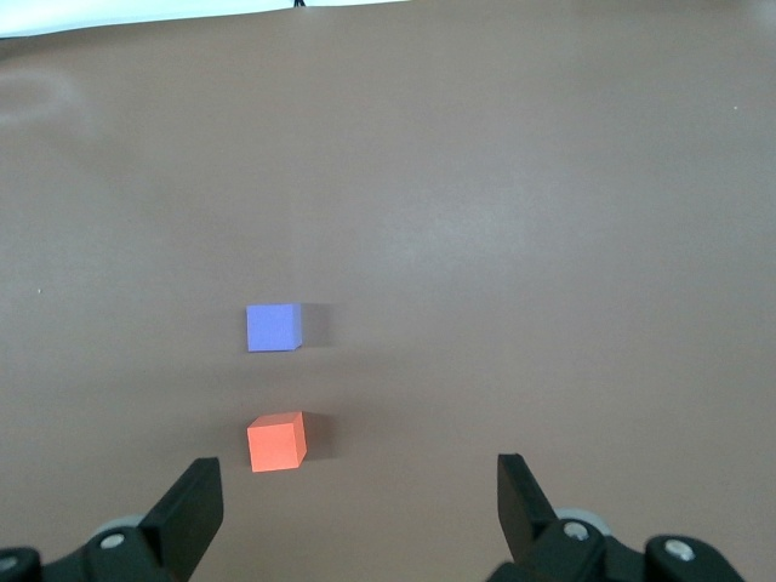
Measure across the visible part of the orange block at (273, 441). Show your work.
Actual span ~ 7.5 cm
Edges: (248, 445), (305, 438)
Span in pixels = sqrt((305 - 248)**2 + (445 - 438)**2) = 57 px
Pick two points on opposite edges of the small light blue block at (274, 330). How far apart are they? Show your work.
Actual span ~ 6.0 cm
Edges: (273, 304), (275, 350)
Span in pixels = sqrt((275 - 273)**2 + (350 - 304)**2) = 46 px
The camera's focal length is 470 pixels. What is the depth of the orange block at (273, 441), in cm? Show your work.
Depth = focal length * actual span / span in pixels = 470 * 7.5 / 57 = 61.8 cm
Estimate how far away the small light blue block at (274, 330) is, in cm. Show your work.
Depth = focal length * actual span / span in pixels = 470 * 6.0 / 46 = 61.3 cm
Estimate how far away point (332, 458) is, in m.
0.677
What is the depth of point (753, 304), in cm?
66.1
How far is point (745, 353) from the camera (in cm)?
66.4
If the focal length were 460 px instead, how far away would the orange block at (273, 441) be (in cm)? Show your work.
Depth = focal length * actual span / span in pixels = 460 * 7.5 / 57 = 60.5 cm
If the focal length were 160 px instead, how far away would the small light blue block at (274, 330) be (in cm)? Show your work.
Depth = focal length * actual span / span in pixels = 160 * 6.0 / 46 = 20.9 cm
